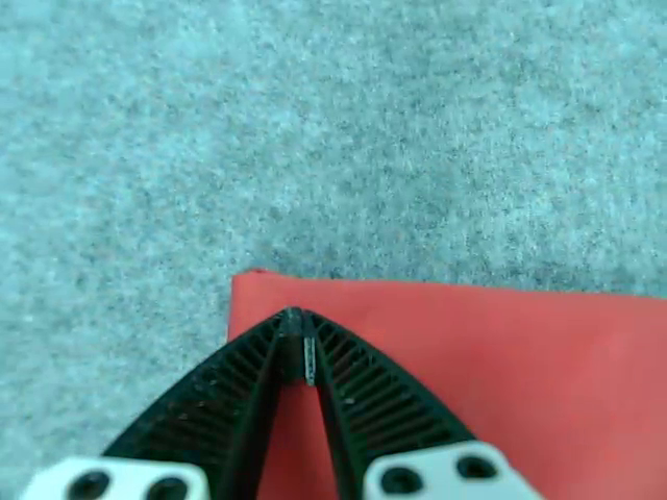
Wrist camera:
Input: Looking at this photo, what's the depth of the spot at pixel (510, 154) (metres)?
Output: 0.166
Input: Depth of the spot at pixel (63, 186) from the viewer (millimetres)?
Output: 133
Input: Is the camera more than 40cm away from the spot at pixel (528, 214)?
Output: Nope.
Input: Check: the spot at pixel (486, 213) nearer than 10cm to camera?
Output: Nope.
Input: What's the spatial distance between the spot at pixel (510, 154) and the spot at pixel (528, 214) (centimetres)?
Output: 2.2
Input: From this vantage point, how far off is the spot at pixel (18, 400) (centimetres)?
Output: 12.1
